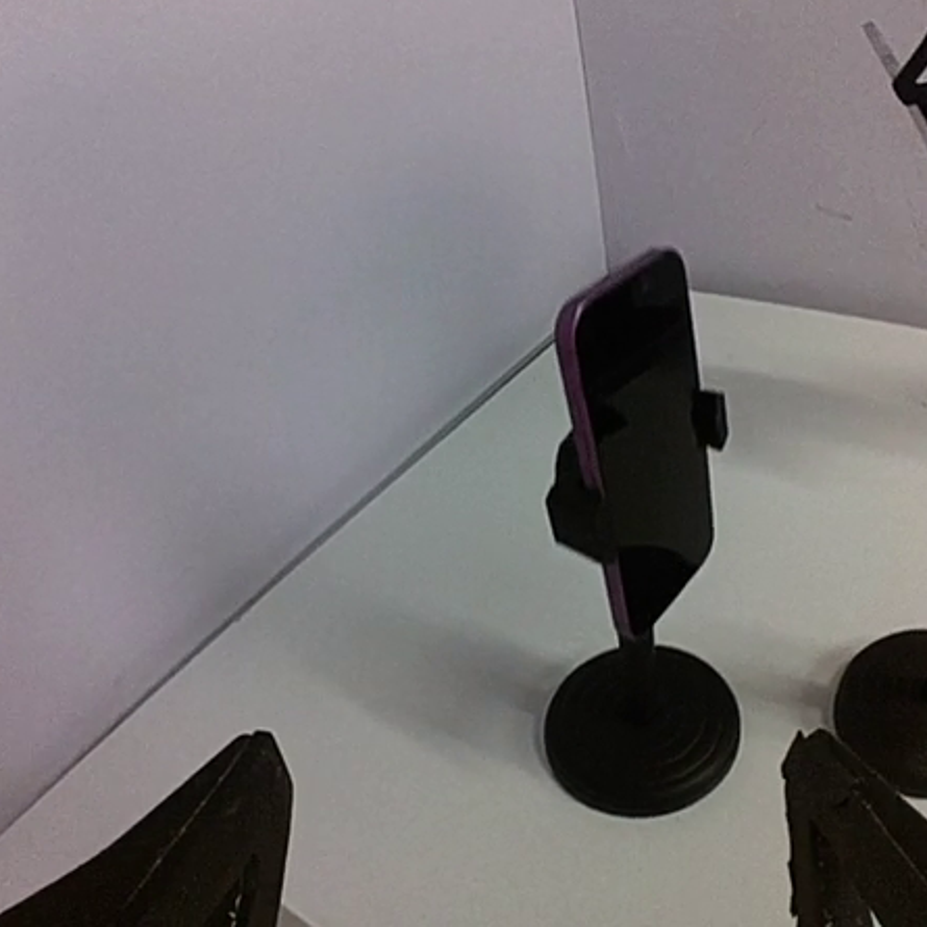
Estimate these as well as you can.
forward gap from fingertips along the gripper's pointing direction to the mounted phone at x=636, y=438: 0.159m
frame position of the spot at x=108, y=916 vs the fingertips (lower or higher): lower
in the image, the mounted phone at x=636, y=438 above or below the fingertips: above
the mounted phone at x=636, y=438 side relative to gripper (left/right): right
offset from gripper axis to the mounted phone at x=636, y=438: right: 0.036m, down: 0.026m
